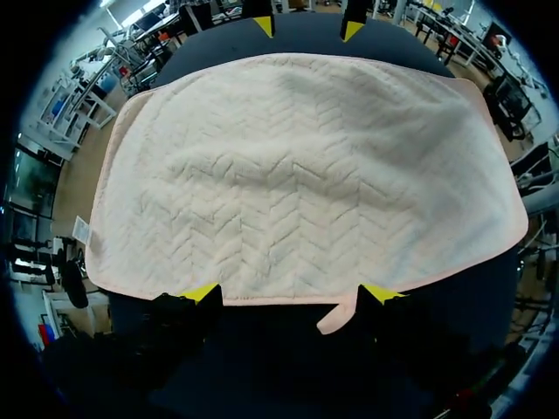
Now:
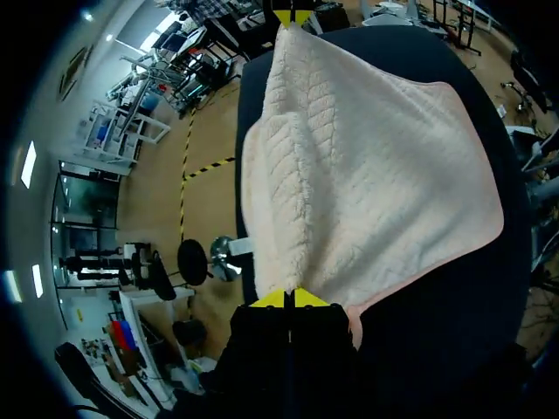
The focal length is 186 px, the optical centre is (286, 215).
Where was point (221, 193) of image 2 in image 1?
hidden
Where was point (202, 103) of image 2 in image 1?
hidden
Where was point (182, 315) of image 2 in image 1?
[103, 325]
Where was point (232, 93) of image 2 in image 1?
hidden
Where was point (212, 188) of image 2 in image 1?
hidden
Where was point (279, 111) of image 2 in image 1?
moved
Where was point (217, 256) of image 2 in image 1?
hidden
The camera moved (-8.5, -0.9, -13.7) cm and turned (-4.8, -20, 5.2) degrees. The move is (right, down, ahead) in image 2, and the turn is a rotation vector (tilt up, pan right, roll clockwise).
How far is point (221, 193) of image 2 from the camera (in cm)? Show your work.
Match in image 1: hidden, so can't triangulate
Depth: about 142.9 cm
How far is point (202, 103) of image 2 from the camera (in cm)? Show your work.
Match in image 1: hidden, so can't triangulate
Depth: about 174.7 cm
